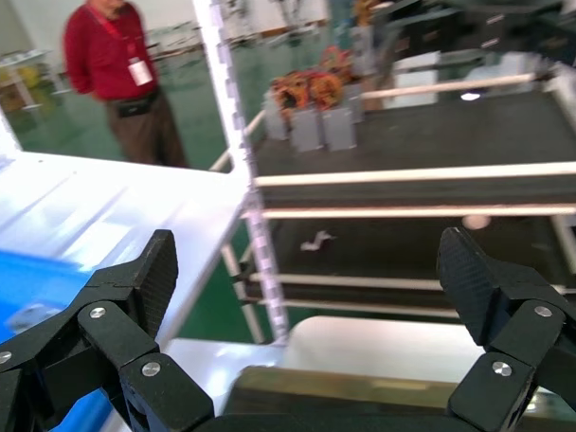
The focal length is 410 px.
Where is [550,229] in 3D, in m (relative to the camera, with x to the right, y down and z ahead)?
(0.995, 0.052, 1.562)

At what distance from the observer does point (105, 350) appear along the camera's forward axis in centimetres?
9.2

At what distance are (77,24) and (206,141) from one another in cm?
149.7

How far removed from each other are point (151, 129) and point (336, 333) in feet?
7.011

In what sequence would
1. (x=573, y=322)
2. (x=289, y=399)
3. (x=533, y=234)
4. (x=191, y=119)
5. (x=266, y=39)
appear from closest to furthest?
(x=573, y=322), (x=289, y=399), (x=533, y=234), (x=191, y=119), (x=266, y=39)

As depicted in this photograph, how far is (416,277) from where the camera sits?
4.860 ft

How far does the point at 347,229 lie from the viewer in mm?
1773

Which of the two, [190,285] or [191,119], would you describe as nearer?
[190,285]

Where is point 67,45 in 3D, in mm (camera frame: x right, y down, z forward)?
(-1185, -921, 2197)

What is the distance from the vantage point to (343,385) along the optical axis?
24.91 inches

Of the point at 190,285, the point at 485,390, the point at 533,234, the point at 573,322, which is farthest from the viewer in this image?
the point at 533,234

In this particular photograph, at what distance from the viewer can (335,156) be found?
4.635 ft

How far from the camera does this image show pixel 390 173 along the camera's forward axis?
3.741 feet

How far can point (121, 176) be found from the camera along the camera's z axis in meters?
0.722

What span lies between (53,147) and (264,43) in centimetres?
308.9

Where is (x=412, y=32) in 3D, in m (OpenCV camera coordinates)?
(0.075, -0.111, 0.251)

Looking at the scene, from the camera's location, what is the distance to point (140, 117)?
2466 millimetres

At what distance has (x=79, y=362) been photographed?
0.326 feet

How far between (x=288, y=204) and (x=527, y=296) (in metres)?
1.177

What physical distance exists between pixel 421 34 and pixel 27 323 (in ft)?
1.489

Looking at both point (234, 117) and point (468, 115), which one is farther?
point (468, 115)

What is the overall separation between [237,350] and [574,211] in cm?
86.9

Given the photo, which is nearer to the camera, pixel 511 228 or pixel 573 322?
pixel 573 322
